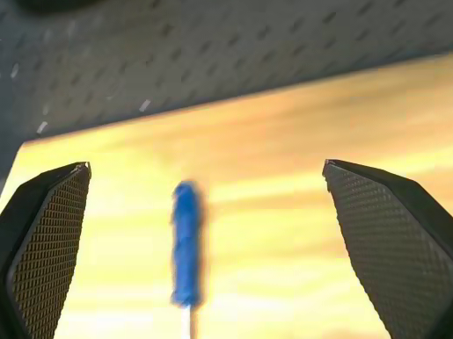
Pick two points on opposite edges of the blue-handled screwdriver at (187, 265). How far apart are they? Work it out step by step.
Real size ≈ 1.7 cm
Edges: (175, 265), (199, 265)
Apparent size = 199 - 175 = 24 px
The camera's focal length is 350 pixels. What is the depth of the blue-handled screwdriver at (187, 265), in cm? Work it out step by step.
Depth = focal length * real size / apparent size = 350 * 1.7 / 24 = 24.8 cm
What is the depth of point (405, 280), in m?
0.07
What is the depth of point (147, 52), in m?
0.30
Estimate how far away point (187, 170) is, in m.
0.30
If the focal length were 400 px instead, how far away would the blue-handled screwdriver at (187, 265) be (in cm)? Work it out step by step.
Depth = focal length * real size / apparent size = 400 * 1.7 / 24 = 28.3 cm
